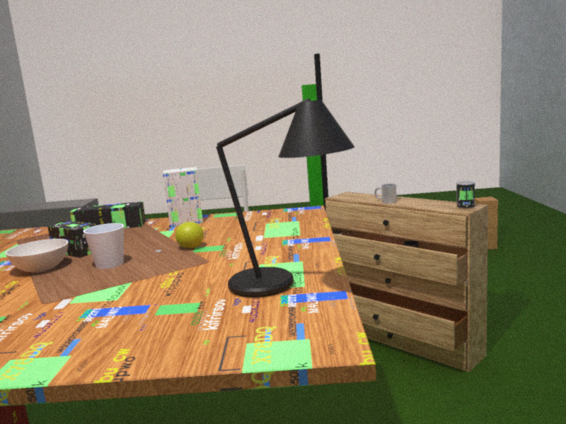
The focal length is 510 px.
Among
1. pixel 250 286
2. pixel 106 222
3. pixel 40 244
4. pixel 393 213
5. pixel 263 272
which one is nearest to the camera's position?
pixel 250 286

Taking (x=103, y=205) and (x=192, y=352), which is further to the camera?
(x=103, y=205)

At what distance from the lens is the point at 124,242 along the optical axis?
1428mm

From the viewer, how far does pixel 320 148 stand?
0.853 metres

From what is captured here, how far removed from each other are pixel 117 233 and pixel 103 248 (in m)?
0.045

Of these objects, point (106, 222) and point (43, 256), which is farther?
point (106, 222)

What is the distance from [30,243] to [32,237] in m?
0.308

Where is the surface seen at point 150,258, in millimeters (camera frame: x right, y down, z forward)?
(-329, 115, 1257)

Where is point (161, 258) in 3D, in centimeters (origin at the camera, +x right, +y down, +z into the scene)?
(-29.7, 11.5, 124.4)

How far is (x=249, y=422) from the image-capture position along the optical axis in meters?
2.014

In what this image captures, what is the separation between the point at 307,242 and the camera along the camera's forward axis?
128.2cm

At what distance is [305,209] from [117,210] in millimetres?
592

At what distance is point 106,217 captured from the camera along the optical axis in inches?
62.09

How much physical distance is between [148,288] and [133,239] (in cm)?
43.3

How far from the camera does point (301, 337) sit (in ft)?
2.586

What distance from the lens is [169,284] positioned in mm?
1066

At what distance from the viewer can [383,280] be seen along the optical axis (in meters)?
2.440
